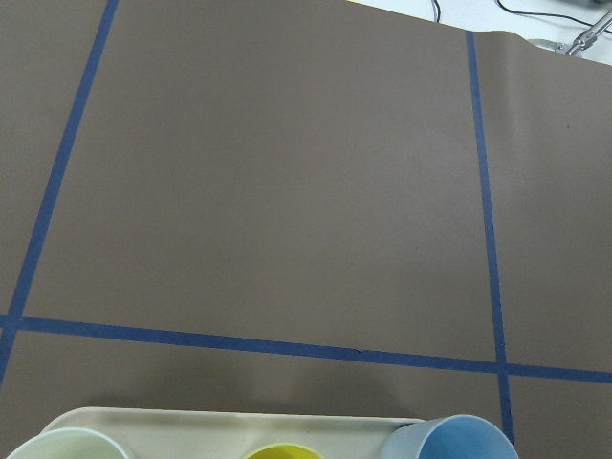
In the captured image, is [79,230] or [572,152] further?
[572,152]

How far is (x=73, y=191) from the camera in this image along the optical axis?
0.37m

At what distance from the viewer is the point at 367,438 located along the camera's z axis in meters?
0.35

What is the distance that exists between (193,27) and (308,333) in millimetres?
328

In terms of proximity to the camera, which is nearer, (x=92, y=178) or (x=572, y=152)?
(x=92, y=178)

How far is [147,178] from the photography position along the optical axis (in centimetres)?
38.7

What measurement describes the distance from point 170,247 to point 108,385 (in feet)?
0.38

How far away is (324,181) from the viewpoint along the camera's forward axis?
42.5 cm

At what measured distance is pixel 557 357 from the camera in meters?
0.41

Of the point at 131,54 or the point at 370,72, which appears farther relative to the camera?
the point at 370,72

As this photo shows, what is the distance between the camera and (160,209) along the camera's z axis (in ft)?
1.25

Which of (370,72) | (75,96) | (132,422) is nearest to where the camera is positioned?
(132,422)

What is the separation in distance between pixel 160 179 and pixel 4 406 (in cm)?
20.4

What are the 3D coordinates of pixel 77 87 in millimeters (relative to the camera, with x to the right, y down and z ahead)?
(-208, -131, 403)

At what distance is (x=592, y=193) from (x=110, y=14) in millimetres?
544

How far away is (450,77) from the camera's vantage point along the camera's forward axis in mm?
509

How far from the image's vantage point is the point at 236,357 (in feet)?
1.15

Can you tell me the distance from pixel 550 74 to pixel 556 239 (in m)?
0.23

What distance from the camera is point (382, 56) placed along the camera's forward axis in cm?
49.7

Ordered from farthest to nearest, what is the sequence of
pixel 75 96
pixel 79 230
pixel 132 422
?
pixel 75 96 → pixel 79 230 → pixel 132 422

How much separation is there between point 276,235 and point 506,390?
244mm

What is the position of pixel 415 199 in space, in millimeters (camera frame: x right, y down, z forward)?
(108, -32, 440)

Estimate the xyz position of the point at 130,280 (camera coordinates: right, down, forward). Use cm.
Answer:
(-14.0, 3.9, 35.4)
